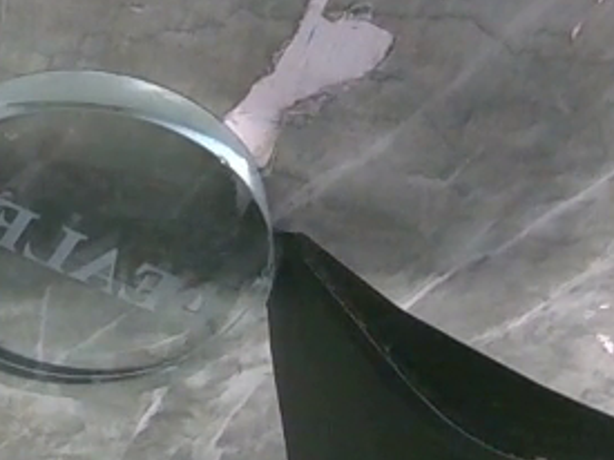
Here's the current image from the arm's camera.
More than 40 centimetres between the camera and the spot at (512,320)? Answer yes or no.
no
depth from camera for the spot at (449,132)
Use cm. A rough figure will do. Don't use digits.
fourteen centimetres
what depth is the spot at (164,329) at
Use cm. A rough figure will do. Don't use digits.
sixteen centimetres
Estimate the distance from the camera to the spot at (61,5). Use cm. A rough figure will do. Don't use digits.
twelve centimetres
Please verify whether the lens is less than 4 centimetres from the spot at (490,423). Answer yes or no.
no
Report the depth value at the spot at (572,108). Use cm. A rough figure will do. Don't use digits.
fourteen centimetres
Checking: how far is the spot at (449,132) from the spot at (186,126) in cm? A rough figure will do. Don't use digits.
four centimetres
